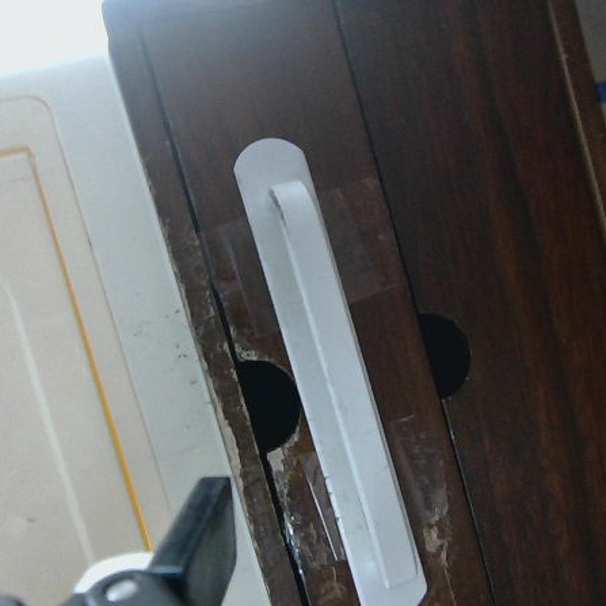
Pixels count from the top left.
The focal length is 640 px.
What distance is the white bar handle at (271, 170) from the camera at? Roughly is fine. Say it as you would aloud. twenty-five centimetres
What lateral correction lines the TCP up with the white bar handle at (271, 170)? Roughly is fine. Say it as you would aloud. left by six centimetres
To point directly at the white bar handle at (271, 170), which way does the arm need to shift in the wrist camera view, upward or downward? up
